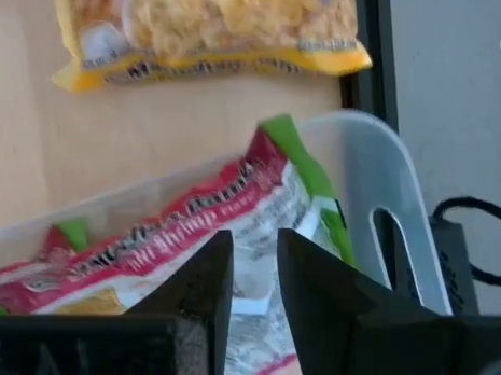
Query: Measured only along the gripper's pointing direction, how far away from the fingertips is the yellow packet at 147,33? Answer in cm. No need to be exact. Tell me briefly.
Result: Along the tool axis, the yellow packet at 147,33 sits beyond the tool tip by 6cm.
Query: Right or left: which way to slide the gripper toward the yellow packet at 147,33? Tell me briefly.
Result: The yellow packet at 147,33 lies to the gripper's left.
